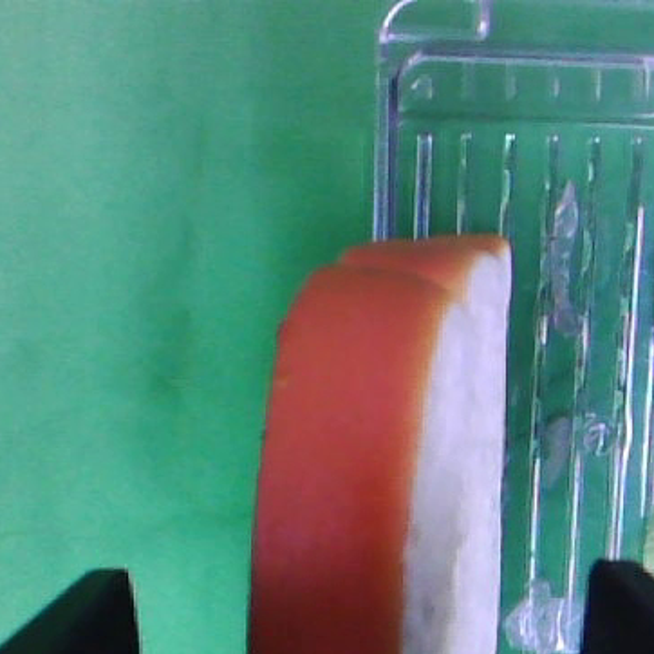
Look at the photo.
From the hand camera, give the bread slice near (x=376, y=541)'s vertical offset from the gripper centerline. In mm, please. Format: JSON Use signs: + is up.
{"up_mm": 20}
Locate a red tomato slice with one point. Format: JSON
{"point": null}
